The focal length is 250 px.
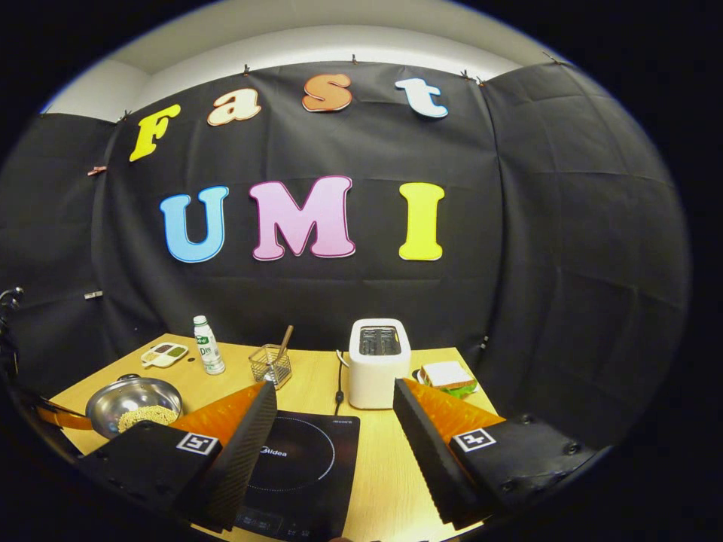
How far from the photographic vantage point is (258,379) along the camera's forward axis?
1.779ft

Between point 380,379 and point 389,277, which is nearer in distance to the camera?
point 380,379

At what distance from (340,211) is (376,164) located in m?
0.240

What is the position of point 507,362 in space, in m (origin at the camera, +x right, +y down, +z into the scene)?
(0.616, 0.415, 0.802)

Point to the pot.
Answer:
[132, 400]

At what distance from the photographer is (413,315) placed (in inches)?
35.48

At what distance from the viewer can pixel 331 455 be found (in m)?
0.282

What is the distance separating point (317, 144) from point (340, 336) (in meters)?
0.835

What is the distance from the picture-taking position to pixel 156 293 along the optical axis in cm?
78.1

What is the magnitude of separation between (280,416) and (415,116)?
45.85 inches

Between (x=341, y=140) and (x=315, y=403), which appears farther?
(x=341, y=140)

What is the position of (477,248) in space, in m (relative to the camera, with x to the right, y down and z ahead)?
(0.459, -0.100, 0.869)

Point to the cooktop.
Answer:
[302, 467]

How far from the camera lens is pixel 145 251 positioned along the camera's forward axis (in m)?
0.744

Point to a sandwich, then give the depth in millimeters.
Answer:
(444, 375), 508 millimeters

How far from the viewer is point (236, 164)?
2.466ft

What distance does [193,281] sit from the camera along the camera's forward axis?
2.651 feet

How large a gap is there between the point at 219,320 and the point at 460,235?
1.031 m

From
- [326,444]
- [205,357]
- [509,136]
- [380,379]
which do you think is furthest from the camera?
[509,136]

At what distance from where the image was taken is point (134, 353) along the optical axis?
1.826 feet

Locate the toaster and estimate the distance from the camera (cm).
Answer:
(379, 361), 42.8 cm
